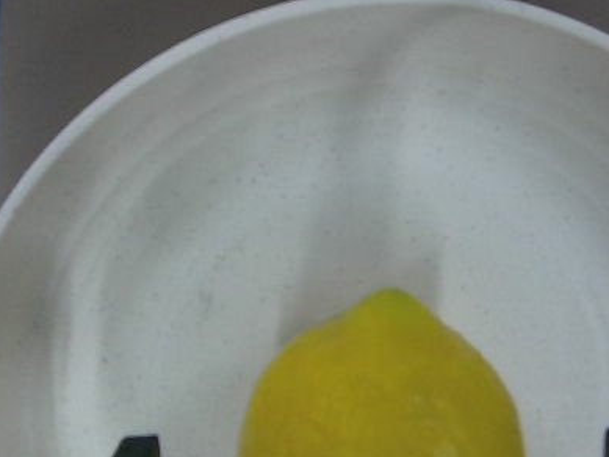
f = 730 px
Which of these two is further from the camera: the spot at pixel <595, 282>, the spot at pixel <185, 80>? I think the spot at pixel <595, 282>.
From this vantage point, how far off is the spot at pixel <187, 413>? Depth: 0.183 m.
Estimate the distance between the camera and the spot at pixel <486, 85>. 0.162 m from the camera.
Does the spot at pixel <512, 154> sit beyond the 0.1 m mark from the camera? Reply YES or NO. YES.
